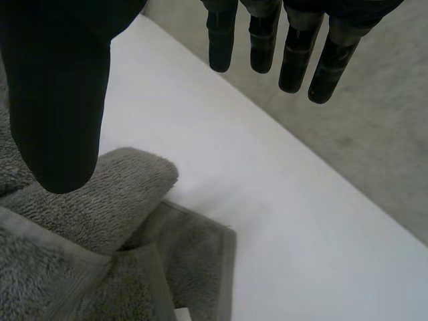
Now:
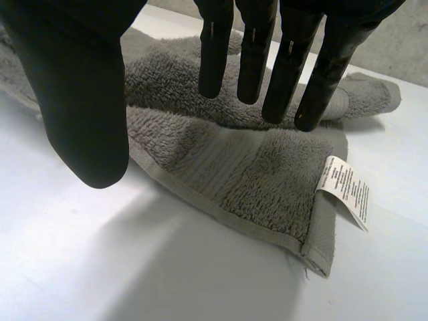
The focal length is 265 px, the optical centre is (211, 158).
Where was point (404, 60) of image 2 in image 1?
[411, 211]
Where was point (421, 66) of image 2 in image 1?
[425, 224]
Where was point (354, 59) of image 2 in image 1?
[366, 189]
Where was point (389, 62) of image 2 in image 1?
[397, 206]
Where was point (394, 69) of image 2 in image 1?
[400, 215]
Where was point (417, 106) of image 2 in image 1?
[407, 268]
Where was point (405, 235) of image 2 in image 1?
out of view
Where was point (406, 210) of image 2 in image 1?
out of view
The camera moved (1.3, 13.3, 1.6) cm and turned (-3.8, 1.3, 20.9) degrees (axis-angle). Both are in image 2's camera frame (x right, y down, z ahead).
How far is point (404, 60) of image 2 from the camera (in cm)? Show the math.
Match in image 1: (411, 211)
Lens distortion: small
Corrected for the turn = (411, 211) rotated by (3.8, -1.3, -20.9) degrees = (404, 121)
Parallax in y = 121 − 60 = 61 px
Pixels from centre = 121 − 158 = -37 px
Depth = (focal length × move down − pixels from centre × move ahead) ÷ parallax = (265 × 13.3 − (-37) × 1.6) ÷ 61 = (3524.5 − (-59.2)) ÷ 61 = 3583.7 ÷ 61 = 58.7 cm
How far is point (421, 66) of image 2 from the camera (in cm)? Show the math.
Match in image 1: (425, 224)
Lens distortion: small
Corrected for the turn = (425, 224) rotated by (3.8, -1.3, -20.9) degrees = (420, 128)
Parallax in y = 128 − 66 = 62 px
Pixels from centre = 128 − 158 = -30 px
Depth = (focal length × move down − pixels from centre × move ahead) ÷ parallax = (265 × 13.3 − (-30) × 1.6) ÷ 62 = (3524.5 − (-48)) ÷ 62 = 3572.5 ÷ 62 = 57.6 cm
